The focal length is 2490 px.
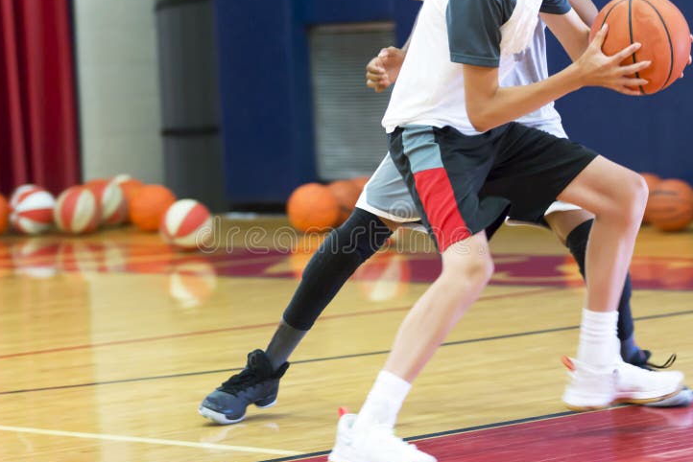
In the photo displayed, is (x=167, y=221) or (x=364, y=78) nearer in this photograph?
(x=167, y=221)

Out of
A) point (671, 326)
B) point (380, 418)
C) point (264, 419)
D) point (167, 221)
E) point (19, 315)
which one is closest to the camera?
point (380, 418)

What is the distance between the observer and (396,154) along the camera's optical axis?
17.4ft

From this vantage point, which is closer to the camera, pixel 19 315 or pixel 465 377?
pixel 465 377

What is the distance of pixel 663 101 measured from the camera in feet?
50.6

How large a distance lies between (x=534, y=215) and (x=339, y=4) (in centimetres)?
1230

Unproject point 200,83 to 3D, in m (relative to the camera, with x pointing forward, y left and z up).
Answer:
(19.95, 1.17, 1.18)

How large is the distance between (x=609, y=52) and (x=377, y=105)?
43.2ft

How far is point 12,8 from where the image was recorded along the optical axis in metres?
20.5

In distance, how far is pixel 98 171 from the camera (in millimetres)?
21775

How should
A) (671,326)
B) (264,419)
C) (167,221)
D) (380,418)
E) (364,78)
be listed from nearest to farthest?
(380,418), (264,419), (671,326), (167,221), (364,78)

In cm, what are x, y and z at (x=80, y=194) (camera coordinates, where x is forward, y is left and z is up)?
(1781, 191, 26)

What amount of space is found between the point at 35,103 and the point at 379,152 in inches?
151

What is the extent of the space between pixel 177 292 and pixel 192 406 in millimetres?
4750

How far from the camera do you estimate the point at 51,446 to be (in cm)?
558

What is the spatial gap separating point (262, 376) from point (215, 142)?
45.9 feet

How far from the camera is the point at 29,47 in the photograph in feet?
67.5

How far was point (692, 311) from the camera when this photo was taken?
8.61 metres

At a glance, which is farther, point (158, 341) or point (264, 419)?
point (158, 341)

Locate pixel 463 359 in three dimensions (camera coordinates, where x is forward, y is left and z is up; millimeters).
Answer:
(7334, -343, -380)

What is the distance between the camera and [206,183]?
2001 cm

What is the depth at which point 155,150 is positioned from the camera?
22.1 m

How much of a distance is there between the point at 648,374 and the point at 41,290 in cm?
622
